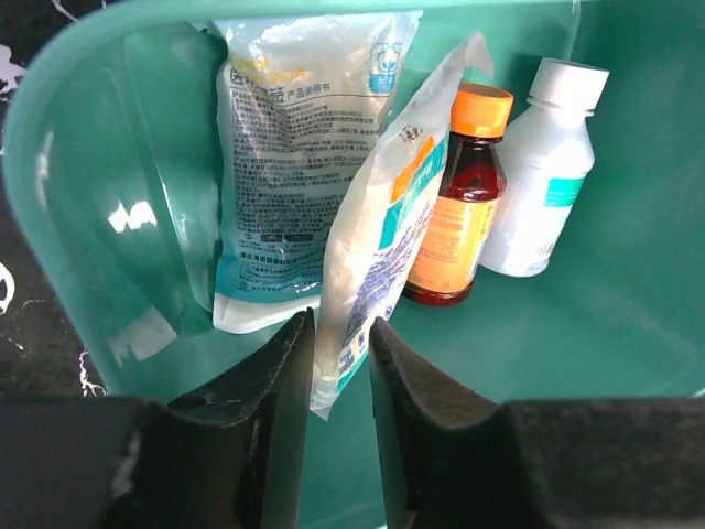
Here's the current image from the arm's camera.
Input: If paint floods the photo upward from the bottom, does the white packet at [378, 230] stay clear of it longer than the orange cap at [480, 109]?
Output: No.
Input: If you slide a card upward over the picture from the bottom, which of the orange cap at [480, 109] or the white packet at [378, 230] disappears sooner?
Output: The white packet.
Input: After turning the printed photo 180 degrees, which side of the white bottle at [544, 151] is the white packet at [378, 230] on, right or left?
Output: Right.
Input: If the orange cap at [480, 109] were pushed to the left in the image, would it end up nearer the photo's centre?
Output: Yes.
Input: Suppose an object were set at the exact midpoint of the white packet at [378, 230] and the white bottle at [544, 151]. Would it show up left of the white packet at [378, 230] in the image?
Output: No.
